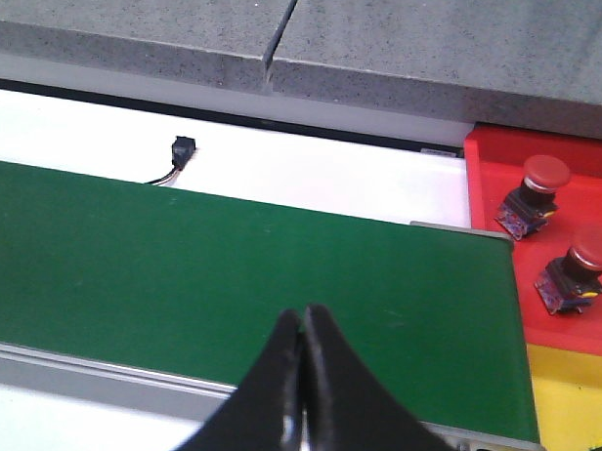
Between the point at x=436, y=228 and the point at x=393, y=173, the one that comes first in depth is the point at x=436, y=228.
Out of the point at x=446, y=410 and the point at x=275, y=294, the one further from the camera is the point at x=275, y=294.
The point at x=480, y=373 is at a depth of 29.7 cm.
Seen from the camera, the point at x=469, y=351 lies at a depth of 30.6 cm.
The real-world distance between the point at x=393, y=173 and the point at x=446, y=410 is approximately 28.1 cm.
The point at x=8, y=443 sits 32.3 cm from the camera.
In the real scene, the point at x=480, y=373 and the point at x=436, y=228 are separated by 11.3 cm, point to point.
